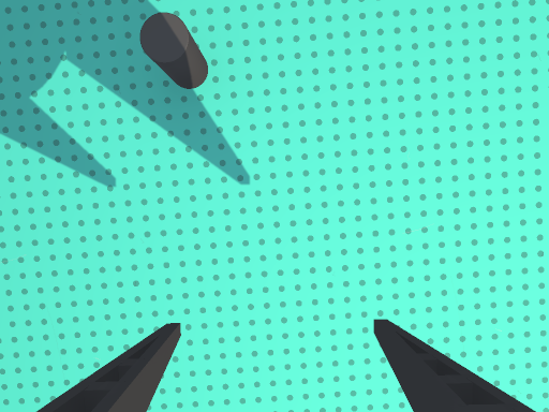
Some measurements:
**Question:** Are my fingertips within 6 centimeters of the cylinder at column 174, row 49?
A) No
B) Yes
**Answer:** A

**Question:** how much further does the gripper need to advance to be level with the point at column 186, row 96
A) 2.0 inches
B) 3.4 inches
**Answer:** B

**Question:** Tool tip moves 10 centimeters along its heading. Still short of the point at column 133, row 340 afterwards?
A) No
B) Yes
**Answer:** A

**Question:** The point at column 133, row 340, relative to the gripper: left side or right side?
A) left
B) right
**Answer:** A

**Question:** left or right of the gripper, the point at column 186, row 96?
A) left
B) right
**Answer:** A

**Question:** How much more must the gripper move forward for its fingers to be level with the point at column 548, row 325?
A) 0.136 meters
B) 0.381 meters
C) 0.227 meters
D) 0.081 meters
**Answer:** D

